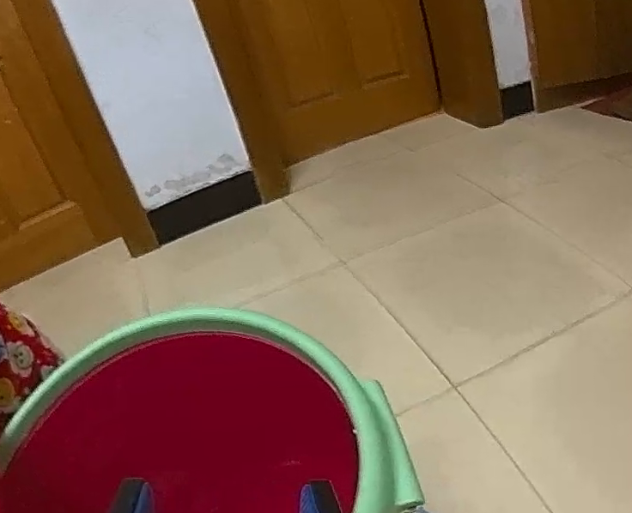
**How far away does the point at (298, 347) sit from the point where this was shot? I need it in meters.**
0.268 m

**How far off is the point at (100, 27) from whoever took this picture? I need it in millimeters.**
1278 mm

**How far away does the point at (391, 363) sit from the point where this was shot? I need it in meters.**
0.993 m

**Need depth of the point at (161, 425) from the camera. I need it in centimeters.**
33.1 cm

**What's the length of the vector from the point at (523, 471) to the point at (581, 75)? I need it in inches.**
71.6 in

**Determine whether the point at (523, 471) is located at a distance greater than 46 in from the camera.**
no

